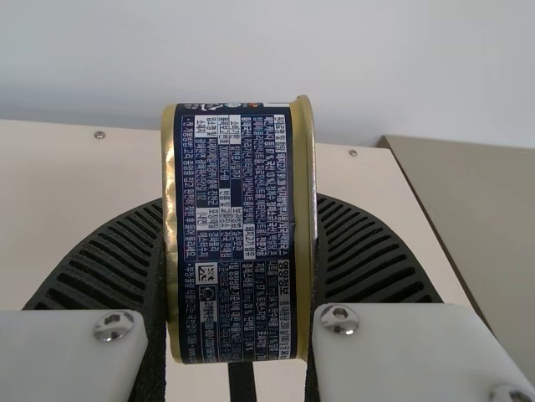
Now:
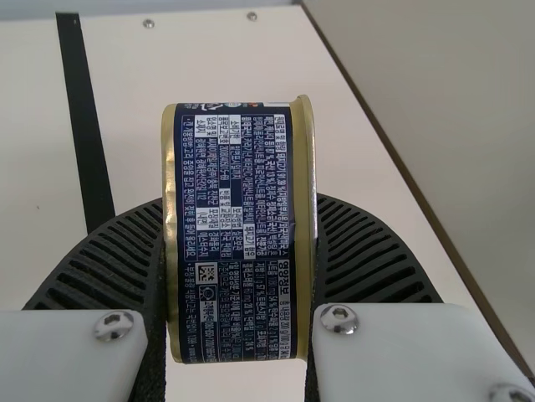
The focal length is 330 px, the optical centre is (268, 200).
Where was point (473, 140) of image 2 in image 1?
out of view
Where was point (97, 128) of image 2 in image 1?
hidden
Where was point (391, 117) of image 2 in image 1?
[458, 261]
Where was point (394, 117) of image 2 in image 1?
[462, 262]
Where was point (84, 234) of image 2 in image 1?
hidden
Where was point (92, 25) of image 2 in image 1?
hidden
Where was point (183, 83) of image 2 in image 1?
hidden
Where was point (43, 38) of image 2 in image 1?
hidden
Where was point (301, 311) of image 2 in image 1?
moved
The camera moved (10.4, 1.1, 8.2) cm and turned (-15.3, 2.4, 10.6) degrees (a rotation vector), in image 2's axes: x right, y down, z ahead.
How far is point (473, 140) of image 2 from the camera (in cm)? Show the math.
Match in image 1: out of view, so can't triangulate
Depth ≈ 31.6 cm
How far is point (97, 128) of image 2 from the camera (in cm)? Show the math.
Match in image 1: hidden, so can't triangulate
Depth ≈ 31.7 cm
